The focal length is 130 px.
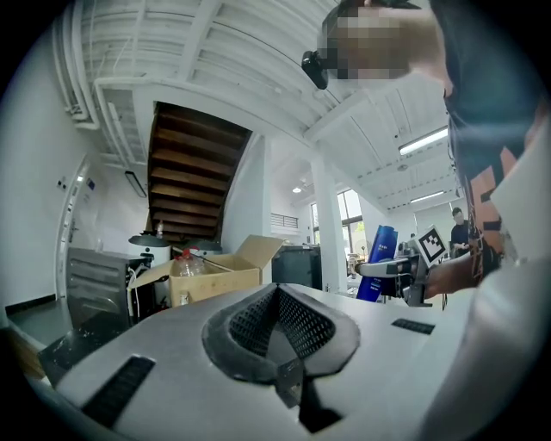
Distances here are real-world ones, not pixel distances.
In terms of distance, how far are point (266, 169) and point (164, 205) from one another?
1.834m

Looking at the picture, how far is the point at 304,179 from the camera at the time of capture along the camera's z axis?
6.046m

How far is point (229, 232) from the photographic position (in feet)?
7.210

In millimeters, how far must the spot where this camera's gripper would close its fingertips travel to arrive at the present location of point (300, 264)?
1405

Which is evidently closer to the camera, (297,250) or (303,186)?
(297,250)

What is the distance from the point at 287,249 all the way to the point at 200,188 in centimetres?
170.8

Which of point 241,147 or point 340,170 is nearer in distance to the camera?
point 241,147

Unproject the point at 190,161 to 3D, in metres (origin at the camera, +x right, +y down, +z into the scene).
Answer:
(-1.207, -0.822, 1.545)

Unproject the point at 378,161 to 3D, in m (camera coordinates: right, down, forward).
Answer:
(2.090, -1.198, 2.131)

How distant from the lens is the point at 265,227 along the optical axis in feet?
4.003

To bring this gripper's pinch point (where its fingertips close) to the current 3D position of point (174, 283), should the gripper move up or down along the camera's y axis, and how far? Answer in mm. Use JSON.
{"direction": "down", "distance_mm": 287}

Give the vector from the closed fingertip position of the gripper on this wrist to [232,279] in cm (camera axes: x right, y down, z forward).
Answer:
(-26.8, 30.4, 60.3)

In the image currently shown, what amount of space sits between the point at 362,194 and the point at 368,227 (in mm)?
3538

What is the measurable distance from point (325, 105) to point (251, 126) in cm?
96.8

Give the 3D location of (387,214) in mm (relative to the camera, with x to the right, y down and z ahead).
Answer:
(5083, -220, 4865)

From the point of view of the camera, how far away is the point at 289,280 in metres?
1.267

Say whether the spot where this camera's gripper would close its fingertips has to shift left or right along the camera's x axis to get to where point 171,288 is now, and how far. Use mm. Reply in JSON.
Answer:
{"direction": "left", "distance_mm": 565}

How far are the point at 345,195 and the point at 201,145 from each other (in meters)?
7.135

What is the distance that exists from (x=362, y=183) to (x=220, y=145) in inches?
123.34

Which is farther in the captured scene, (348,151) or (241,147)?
(348,151)

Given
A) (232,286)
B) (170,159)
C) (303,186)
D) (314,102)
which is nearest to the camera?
(232,286)

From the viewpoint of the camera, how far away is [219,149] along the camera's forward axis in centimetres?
159.3

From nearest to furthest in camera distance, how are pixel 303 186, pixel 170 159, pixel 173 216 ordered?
1. pixel 170 159
2. pixel 173 216
3. pixel 303 186

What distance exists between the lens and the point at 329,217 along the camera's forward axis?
5.246 feet

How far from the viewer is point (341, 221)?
1635mm

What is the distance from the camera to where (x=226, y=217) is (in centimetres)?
252.9

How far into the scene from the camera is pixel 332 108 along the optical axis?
129.2cm
